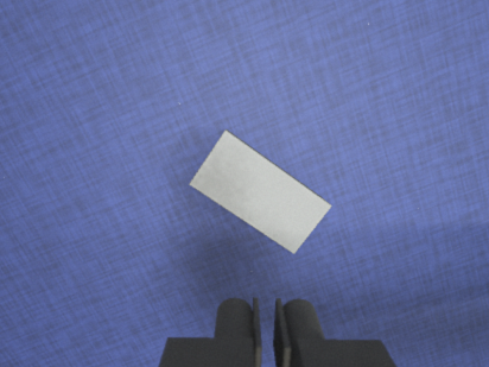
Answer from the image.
claw alignment to the point at column 167, row 25 = left by 0.078 metres; up by 0.143 metres
claw alignment to the point at column 469, row 342 = right by 0.277 metres; down by 0.214 metres
claw alignment to the point at column 347, row 0 = right by 0.091 metres; up by 0.166 metres
the box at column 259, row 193 separation from fingertips = 0.203 metres
the point at column 167, row 25 depth estimate = 0.307 metres
tool tip to the point at column 469, row 342 along axis = 0.236 metres
forward distance from the fingertips along the tool axis to the point at column 347, row 0 = 0.252 metres
